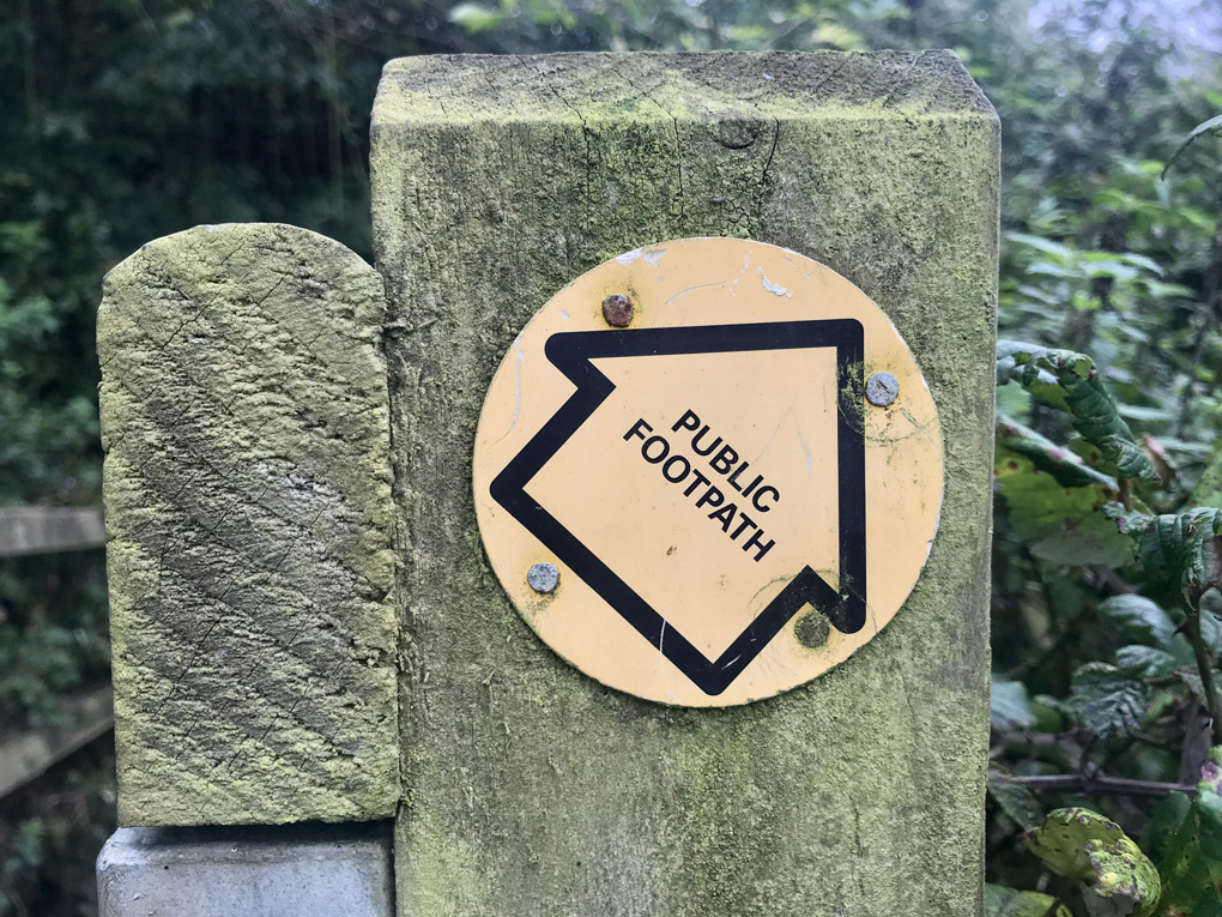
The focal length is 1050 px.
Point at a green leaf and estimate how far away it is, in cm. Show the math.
Position in the image: (1077, 400)
Endpoints: (1000, 342), (1157, 475)
Span in the image = sqrt((1157 - 1000)^2 + (475 - 342)^2) = 206 px
Physical span ≈ 4.0 cm
Distance from the camera = focal length * physical span / span in the image = 1050 * 4.0 / 206 = 20.4 cm
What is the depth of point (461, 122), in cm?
17.0
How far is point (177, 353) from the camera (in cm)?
16.7
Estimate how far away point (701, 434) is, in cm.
17.1
